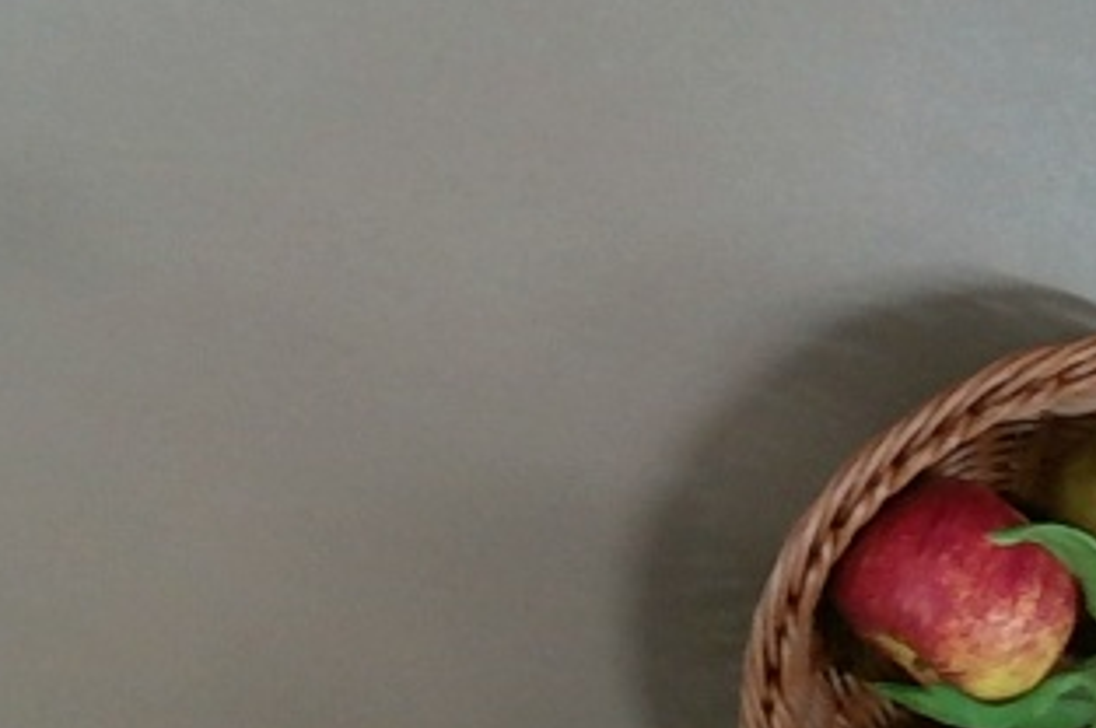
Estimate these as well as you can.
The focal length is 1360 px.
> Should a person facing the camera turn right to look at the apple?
no
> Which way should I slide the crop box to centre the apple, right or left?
right
